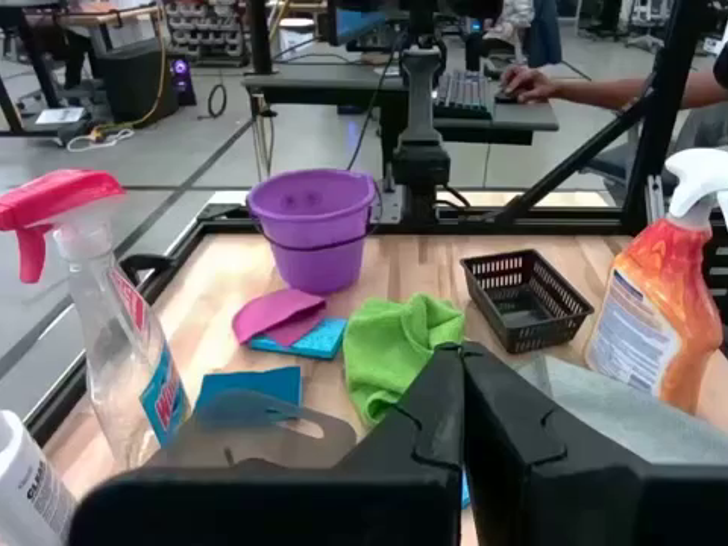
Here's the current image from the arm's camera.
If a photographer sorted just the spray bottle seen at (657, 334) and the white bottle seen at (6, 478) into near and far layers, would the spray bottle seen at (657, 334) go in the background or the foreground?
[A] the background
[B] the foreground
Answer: [A] the background
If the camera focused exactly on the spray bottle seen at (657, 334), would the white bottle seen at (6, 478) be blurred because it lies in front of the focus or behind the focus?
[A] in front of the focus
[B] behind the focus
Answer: [A] in front of the focus
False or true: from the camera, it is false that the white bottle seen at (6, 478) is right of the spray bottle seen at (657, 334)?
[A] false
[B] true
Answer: [B] true
